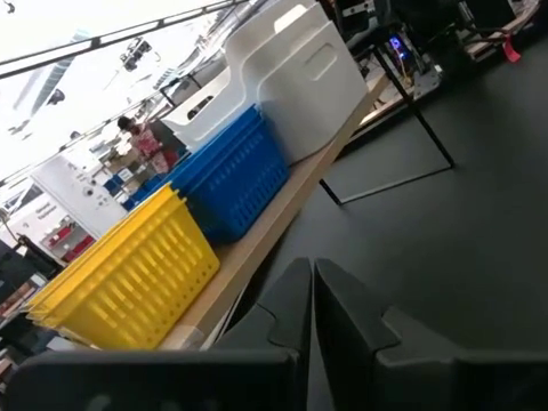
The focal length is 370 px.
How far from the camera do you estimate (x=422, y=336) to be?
61mm

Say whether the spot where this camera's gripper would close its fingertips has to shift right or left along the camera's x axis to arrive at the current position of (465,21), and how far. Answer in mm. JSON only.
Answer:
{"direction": "right", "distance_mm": 321}

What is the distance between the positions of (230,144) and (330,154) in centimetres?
10.4

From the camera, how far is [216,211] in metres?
0.294

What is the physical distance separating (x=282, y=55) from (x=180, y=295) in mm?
228

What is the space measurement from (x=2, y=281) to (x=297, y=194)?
266.2 centimetres

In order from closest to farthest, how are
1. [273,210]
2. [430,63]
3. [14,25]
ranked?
1. [273,210]
2. [430,63]
3. [14,25]

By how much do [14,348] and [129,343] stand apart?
8.153 ft

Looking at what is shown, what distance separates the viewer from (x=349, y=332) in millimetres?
68

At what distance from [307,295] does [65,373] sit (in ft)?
0.170

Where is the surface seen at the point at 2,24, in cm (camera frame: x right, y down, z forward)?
(-230.9, -154.1, 315.9)

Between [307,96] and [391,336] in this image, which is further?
[307,96]

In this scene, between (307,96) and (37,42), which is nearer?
(307,96)

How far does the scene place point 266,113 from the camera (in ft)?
1.146

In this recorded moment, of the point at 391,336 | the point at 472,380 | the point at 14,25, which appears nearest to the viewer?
the point at 472,380

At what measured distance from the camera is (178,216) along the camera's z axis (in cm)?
26.6

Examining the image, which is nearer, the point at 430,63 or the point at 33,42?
the point at 430,63

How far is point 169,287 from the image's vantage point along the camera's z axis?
0.255 metres

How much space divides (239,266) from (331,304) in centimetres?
19.3

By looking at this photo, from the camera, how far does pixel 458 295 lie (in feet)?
0.876

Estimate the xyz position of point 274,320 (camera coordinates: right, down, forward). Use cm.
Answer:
(0.0, 2.1, 6.7)

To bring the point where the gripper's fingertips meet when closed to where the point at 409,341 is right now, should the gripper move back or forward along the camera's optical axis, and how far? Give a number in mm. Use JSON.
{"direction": "back", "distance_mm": 50}

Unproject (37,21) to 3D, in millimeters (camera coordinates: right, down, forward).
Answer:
(-2134, -1661, 3338)

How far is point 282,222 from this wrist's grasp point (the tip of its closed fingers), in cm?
18.9

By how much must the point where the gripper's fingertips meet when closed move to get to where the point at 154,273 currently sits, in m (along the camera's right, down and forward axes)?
(-0.092, 0.026, 0.140)

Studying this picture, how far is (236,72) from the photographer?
34.8 centimetres

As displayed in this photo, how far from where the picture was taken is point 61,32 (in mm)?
3467
